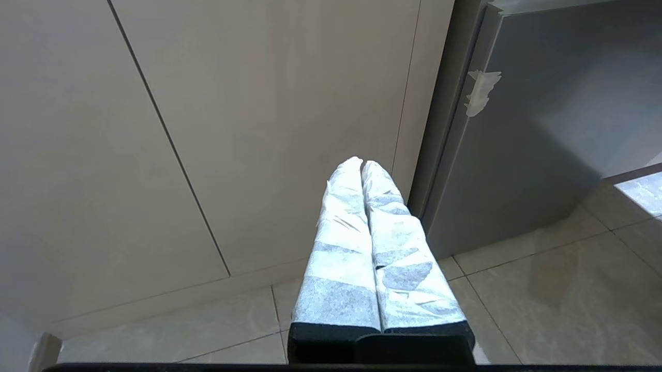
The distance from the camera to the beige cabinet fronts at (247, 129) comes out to 23.4 inches.
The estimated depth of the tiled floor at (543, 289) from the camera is 41.9 inches.
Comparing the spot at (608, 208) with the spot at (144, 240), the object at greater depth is the spot at (608, 208).
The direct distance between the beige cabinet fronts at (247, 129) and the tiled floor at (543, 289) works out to 40.8 inches.
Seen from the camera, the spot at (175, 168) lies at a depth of 23.7 inches.
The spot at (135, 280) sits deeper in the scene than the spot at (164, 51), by 12.5 inches.
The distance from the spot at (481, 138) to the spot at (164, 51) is 23.6 inches.
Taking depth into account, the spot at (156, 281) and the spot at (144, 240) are 6.5 inches apart.
